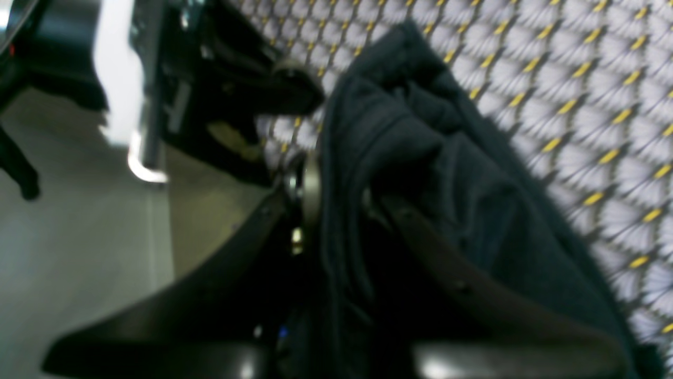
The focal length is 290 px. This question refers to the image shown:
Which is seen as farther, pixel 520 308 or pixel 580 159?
pixel 580 159

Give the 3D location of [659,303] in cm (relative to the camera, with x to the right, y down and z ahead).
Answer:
(15.8, 5.5, 13.8)

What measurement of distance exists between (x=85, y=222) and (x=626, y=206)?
4.597 feet

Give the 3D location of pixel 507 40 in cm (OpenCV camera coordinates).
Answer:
(11.8, -10.3, 19.8)

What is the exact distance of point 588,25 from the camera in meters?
0.179

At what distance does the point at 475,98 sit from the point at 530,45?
0.157 feet

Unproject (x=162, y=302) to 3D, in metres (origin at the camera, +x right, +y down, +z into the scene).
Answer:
(-0.033, 0.021, 0.054)

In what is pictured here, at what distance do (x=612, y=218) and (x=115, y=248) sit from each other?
54.24 inches

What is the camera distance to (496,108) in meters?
0.191

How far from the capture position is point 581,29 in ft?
0.592

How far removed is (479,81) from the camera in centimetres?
20.0

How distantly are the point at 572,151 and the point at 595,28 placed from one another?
0.269 ft

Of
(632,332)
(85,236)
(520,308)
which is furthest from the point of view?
(85,236)

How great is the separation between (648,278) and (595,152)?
7.0cm

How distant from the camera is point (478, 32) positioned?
0.682 ft

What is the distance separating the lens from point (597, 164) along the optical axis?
0.530 feet

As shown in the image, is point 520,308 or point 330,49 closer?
point 520,308

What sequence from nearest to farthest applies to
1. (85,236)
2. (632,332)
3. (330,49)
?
(632,332) → (330,49) → (85,236)

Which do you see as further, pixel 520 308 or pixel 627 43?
pixel 627 43

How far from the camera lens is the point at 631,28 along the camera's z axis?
16.9 cm

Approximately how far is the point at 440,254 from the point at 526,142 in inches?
5.97

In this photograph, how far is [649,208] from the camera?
0.148 m

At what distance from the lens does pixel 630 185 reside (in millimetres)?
153
